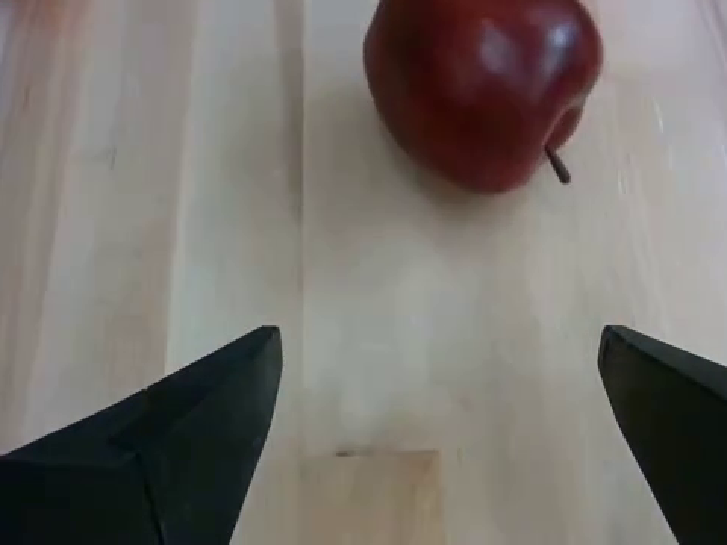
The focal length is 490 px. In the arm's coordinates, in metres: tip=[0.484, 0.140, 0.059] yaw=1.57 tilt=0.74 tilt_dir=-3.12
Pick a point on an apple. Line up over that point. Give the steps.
Apple: pixel (485, 65)
Where the gripper would land: (440, 390)
Gap right in the image: about 0.012 m
Gap up in the image: about 0.082 m
Image right, in the arm's axes = (cos(yaw), sin(yaw)) = (cos(1.57), sin(1.57)) = (0.001, 1.000)
Image up, in the arm's axes = (-sin(yaw), cos(yaw)) = (-1.000, 0.001)
Move = gap right * image right + gap up * image up = 0.012 * (0.001, 1.000) + 0.082 * (-1.000, 0.001) = (-0.082, 0.012) m
New position = tip + move = (0.484, 0.140) + (-0.082, 0.012) = (0.402, 0.152) m
Length of the move = sqrt((-0.082)^2 + 0.012^2) = 0.083 m
Already lined up (within 0.02 m)? 0.083 >= 0.02, so no
